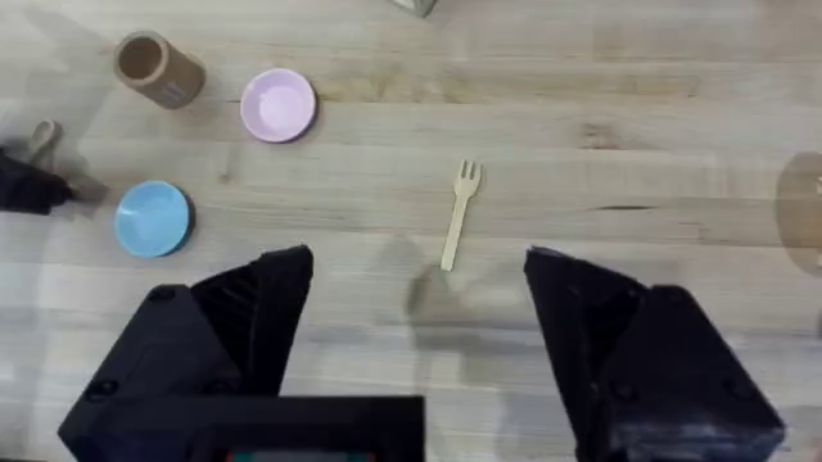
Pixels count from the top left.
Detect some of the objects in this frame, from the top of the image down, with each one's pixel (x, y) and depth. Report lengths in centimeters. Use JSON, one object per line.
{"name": "brown bamboo cup", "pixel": [145, 62], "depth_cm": 48.1}
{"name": "pink bowl", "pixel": [278, 105], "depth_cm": 49.2}
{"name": "wooden fork", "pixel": [468, 180], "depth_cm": 46.5}
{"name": "blue bowl", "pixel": [152, 220], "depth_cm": 48.7}

